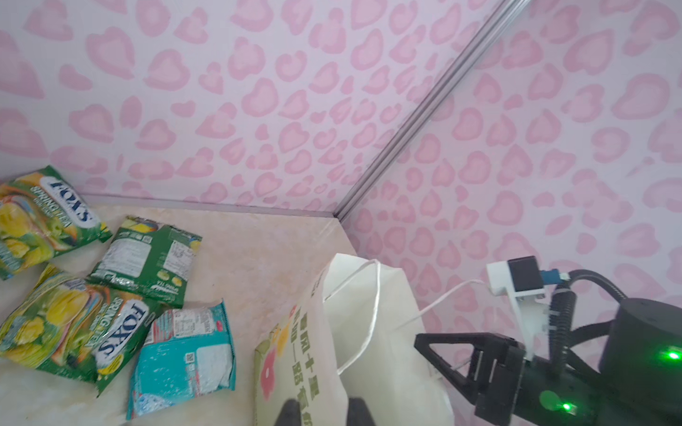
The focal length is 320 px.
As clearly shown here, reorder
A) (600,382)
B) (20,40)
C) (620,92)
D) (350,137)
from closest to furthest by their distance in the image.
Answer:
(600,382) < (20,40) < (620,92) < (350,137)

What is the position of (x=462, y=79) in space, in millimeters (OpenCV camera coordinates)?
(280, -289, 783)

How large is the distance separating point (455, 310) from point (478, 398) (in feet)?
1.65

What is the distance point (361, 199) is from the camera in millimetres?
958

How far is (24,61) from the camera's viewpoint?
0.38 m

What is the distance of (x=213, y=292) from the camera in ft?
1.79

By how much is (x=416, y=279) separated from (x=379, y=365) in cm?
45.0

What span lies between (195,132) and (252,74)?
0.463 ft

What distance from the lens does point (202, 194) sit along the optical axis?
67.3cm

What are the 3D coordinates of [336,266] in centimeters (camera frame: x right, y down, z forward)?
(-0.7, 6.5, 40.3)

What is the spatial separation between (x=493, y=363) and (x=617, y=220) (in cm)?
46.4

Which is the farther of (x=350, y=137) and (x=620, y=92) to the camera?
(x=350, y=137)

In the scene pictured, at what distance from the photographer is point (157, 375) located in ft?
1.27

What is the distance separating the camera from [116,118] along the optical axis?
1.578ft

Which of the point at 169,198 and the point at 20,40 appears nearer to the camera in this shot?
the point at 20,40

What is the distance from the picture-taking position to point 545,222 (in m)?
0.66

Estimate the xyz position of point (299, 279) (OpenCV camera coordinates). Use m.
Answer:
(-0.096, 0.140, 0.695)

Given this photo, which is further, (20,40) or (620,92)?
(620,92)

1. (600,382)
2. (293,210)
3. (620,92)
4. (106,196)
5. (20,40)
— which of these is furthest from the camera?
(293,210)

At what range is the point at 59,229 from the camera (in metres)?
0.43

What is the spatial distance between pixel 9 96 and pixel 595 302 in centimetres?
96.9

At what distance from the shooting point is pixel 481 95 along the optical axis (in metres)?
0.75

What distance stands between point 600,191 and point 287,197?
2.129 ft
